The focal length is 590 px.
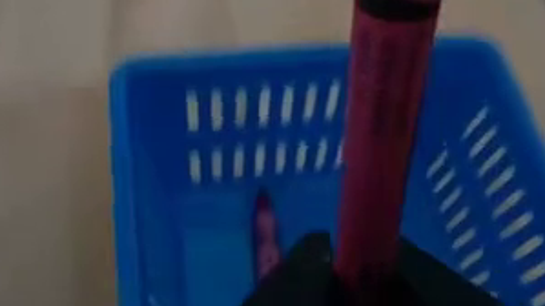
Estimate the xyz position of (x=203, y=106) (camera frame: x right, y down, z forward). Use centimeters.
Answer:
(-2.0, -1.3, 17.1)

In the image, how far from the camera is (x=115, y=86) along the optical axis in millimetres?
152

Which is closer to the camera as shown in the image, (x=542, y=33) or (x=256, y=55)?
(x=256, y=55)

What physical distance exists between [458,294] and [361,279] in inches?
0.61

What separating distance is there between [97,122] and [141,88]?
0.062m

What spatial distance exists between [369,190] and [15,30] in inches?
7.74

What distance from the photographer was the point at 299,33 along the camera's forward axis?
245 mm

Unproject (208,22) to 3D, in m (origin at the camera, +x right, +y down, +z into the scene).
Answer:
(-0.026, -0.053, 0.243)

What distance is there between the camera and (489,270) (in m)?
0.176

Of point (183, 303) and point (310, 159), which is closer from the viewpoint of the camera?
point (183, 303)

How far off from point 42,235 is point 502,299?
0.470 ft

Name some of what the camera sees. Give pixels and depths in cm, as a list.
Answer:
- red crayon (390, 62): 6.8 cm

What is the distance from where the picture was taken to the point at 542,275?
155 millimetres

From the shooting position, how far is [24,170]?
0.202 m

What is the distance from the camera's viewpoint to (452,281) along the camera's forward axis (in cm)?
8.1

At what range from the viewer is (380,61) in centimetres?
6.8

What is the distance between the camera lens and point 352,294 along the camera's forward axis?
0.089 meters

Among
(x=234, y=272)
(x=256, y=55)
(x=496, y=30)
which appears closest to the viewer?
(x=256, y=55)
